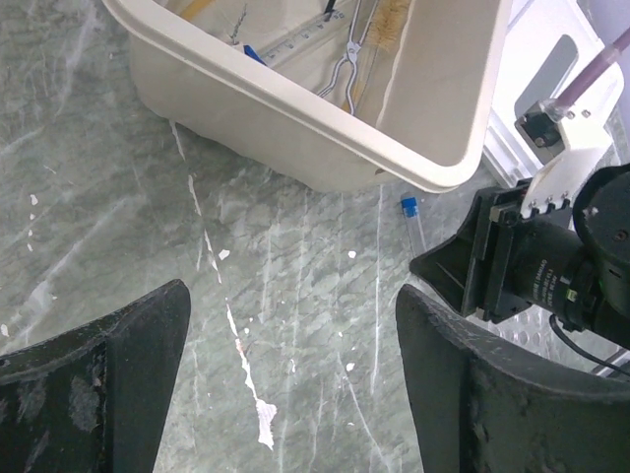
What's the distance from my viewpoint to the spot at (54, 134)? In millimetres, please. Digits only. 278
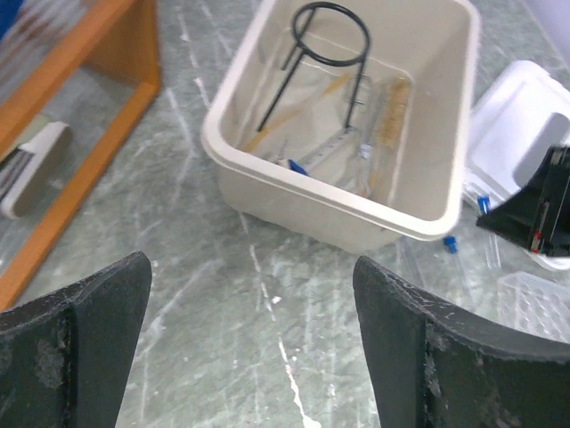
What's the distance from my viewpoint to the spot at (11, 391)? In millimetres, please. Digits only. 66
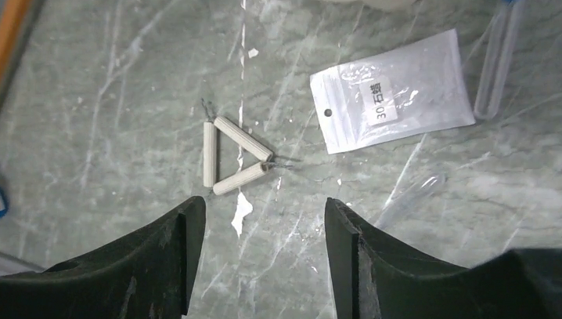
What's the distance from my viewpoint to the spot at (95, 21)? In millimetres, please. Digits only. 324
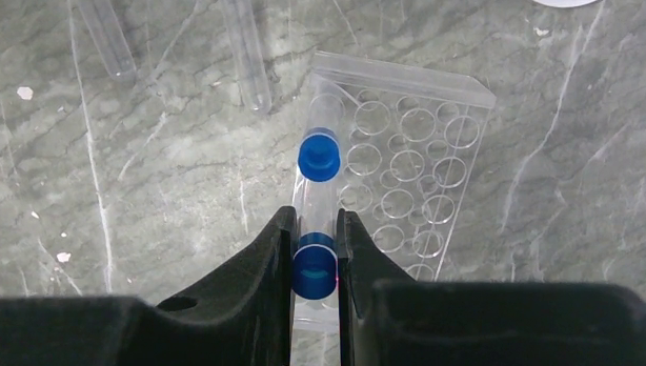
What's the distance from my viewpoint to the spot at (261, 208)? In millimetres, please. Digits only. 245
